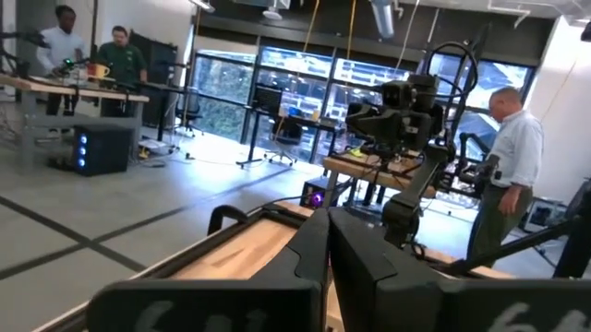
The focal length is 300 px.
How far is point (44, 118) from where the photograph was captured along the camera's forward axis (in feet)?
8.725

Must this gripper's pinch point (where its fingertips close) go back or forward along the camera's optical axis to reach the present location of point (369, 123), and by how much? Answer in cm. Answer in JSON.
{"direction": "forward", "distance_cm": 42.6}

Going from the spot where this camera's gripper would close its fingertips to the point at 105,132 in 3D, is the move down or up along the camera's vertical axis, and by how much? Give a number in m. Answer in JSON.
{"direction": "up", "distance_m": 0.383}

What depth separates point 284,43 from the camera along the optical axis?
4.932m

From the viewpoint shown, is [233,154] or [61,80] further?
[233,154]

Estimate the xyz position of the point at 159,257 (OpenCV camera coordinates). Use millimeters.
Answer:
(-905, 577, 1933)

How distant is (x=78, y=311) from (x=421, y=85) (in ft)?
2.214

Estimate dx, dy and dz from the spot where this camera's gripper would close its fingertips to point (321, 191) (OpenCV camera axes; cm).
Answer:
(21.1, 19.3, 274.2)

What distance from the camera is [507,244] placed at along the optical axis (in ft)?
2.279

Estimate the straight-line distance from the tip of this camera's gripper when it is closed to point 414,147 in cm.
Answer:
46.4

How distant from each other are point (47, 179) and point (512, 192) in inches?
144.10

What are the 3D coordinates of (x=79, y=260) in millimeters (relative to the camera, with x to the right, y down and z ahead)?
(-1280, 536, 1731)

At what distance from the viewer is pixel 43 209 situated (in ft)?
7.106

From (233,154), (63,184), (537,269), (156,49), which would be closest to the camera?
(63,184)

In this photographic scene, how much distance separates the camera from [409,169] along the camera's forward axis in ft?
7.291

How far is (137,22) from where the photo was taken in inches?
172.19

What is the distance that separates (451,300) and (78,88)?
3.481 metres

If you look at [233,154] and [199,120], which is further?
[199,120]

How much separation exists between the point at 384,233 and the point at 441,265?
165 mm

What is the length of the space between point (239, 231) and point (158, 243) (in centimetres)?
161.5

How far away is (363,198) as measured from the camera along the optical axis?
11.970ft

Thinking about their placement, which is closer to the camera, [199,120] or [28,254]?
[28,254]

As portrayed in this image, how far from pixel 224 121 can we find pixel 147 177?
227.9 centimetres

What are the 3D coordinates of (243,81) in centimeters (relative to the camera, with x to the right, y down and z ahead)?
(-95.3, -151.1, 515.5)

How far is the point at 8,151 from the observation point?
3.041m

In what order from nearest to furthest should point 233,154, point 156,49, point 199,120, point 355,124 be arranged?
1. point 355,124
2. point 156,49
3. point 233,154
4. point 199,120

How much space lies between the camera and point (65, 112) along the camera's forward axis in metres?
2.930
